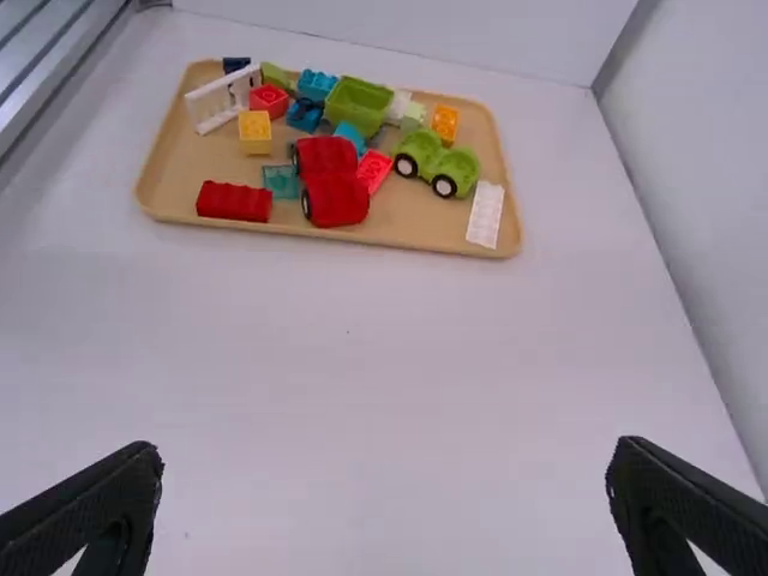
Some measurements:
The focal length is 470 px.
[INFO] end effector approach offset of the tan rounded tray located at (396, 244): 36.1cm
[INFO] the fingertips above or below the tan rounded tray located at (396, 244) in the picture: below
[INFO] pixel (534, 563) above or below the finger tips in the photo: below
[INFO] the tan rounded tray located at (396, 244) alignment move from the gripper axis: 0.8cm to the right, 8.3cm down
